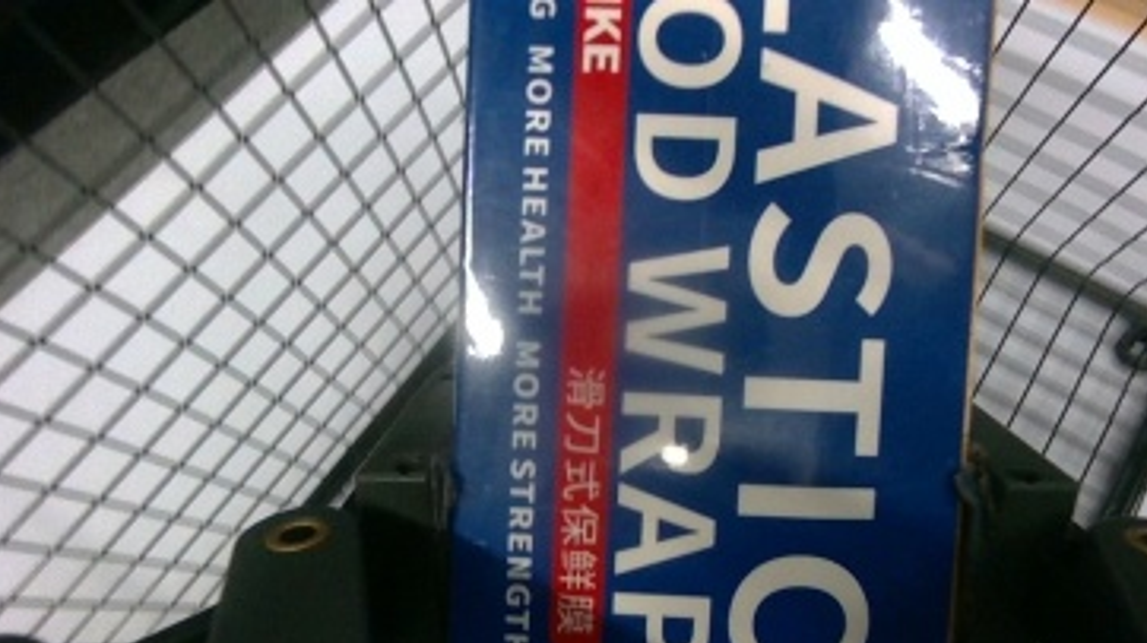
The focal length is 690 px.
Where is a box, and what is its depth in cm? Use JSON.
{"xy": [733, 318], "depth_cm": 6.0}
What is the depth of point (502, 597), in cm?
6.2
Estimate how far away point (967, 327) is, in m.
0.062
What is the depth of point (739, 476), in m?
0.061
